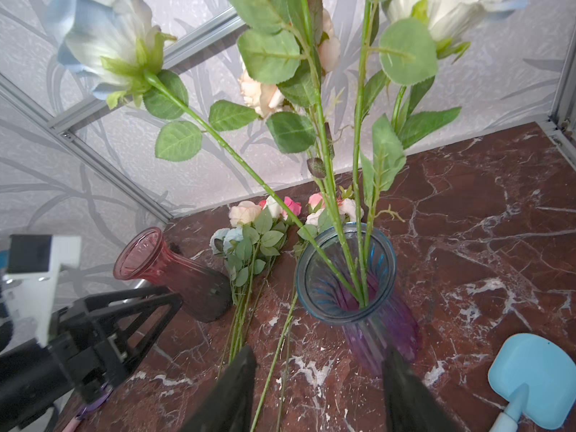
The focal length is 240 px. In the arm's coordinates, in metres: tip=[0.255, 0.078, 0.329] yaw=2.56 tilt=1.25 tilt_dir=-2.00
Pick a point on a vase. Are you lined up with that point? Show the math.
Vase: at (382, 326)
Going straight down, the gripper lands at: (415, 427)
Gap right in the picture ≈ 0.001 m
Gap up in the picture ≈ 0.073 m
Picture right, in the arm's axes = (cos(yaw), sin(yaw)) = (cos(2.56), sin(2.56)) = (-0.836, 0.549)
Picture up, in the arm's axes = (-sin(yaw), cos(yaw)) = (-0.549, -0.836)
Move = gap right · picture right + gap up · picture up = 0.001 · (-0.836, 0.549) + 0.073 · (-0.549, -0.836) = (-0.041, -0.060) m
New position = tip + move = (0.255, 0.078) + (-0.041, -0.060) = (0.214, 0.018) m
Length of the move = √((-0.041)² + (-0.060)²) = 0.073 m
Lined up (within 0.02 m)? 0.073 ≥ 0.02, so no
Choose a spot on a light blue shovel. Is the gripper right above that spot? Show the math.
Light blue shovel: at (533, 377)
Going straight down, the gripper lands at: (415, 427)
Gap right in the picture ≈ 0.146 m
Gap up in the picture ≈ 0.038 m
Picture right, in the arm's axes = (cos(yaw), sin(yaw)) = (cos(2.56), sin(2.56)) = (-0.836, 0.549)
Picture up, in the arm's axes = (-sin(yaw), cos(yaw)) = (-0.549, -0.836)
Move = gap right · picture right + gap up · picture up = 0.146 · (-0.836, 0.549) + 0.038 · (-0.549, -0.836) = (-0.143, 0.048) m
New position = tip + move = (0.255, 0.078) + (-0.143, 0.048) = (0.112, 0.126) m
Length of the move = √((-0.143)² + 0.048²) = 0.151 m
Lined up (within 0.02 m)? 0.151 ≥ 0.02, so no
